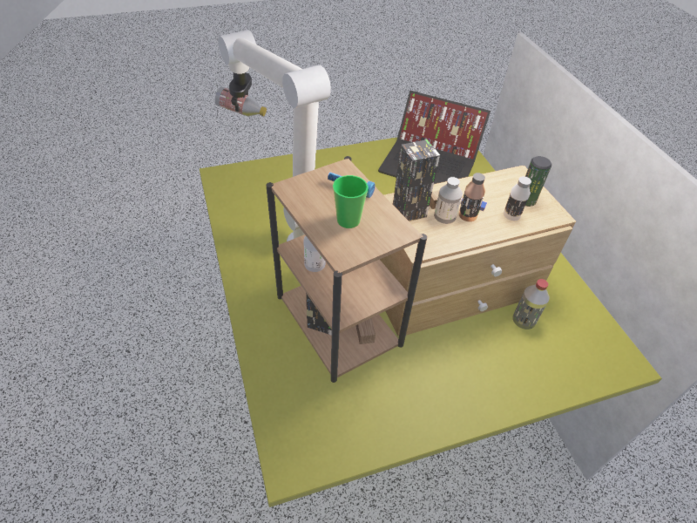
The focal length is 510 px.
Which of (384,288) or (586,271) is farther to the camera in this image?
(586,271)

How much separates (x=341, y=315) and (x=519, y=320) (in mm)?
577

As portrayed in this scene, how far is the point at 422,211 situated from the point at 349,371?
47.2 centimetres

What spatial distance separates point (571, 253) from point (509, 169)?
609mm

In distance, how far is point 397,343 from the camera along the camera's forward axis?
1446mm

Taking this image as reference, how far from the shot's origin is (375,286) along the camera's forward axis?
4.283 feet

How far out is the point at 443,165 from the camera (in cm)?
199.9

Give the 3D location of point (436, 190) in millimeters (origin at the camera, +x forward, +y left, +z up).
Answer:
(1426, -246, 197)

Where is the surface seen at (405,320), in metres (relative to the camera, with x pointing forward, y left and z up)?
(1.352, -0.150, -0.155)

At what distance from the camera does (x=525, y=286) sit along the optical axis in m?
1.503

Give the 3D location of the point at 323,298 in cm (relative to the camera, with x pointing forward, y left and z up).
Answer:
(127.3, 6.2, -9.2)

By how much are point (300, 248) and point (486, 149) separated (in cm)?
132.0

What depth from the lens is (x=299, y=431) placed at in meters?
1.275

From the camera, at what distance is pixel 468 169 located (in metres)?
1.988

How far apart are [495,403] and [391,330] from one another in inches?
13.30

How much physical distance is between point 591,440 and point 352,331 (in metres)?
1.234

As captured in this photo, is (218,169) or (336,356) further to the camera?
(218,169)

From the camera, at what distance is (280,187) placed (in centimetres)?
122.1

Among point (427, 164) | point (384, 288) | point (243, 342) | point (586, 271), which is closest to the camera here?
point (427, 164)

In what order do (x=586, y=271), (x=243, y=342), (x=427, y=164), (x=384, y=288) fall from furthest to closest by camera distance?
(x=586, y=271) > (x=243, y=342) > (x=384, y=288) > (x=427, y=164)

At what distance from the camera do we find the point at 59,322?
2.544 metres

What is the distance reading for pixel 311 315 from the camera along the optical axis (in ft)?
4.642

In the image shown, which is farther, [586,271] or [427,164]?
[586,271]
